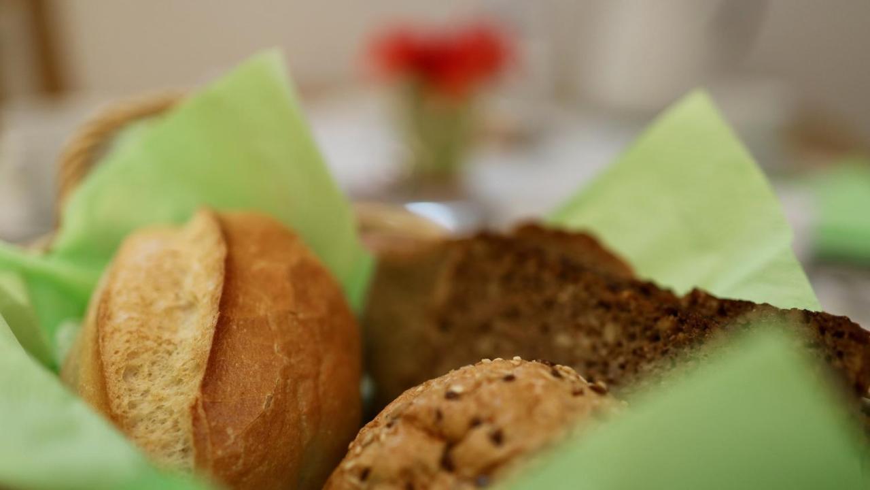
- distance camera to the folded green napkin seen at x=695, y=211 (cm): 36
- the red flower estimated length (cm): 9
